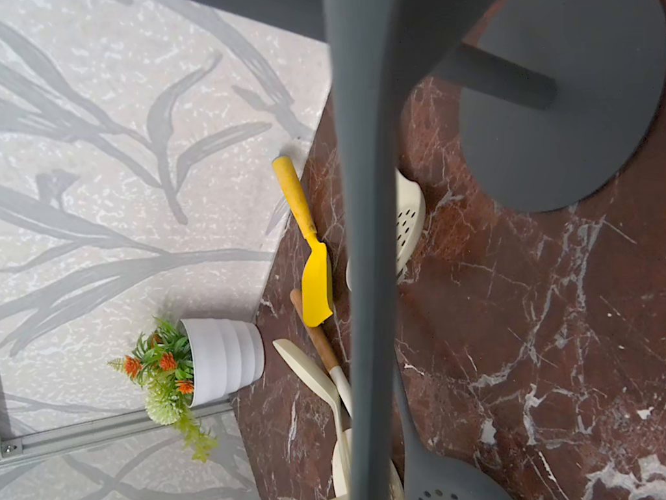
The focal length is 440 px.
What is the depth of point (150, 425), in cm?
83.9
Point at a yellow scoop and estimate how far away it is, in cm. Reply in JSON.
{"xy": [314, 285], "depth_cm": 52.2}
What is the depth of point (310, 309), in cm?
52.3
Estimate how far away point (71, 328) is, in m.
0.625
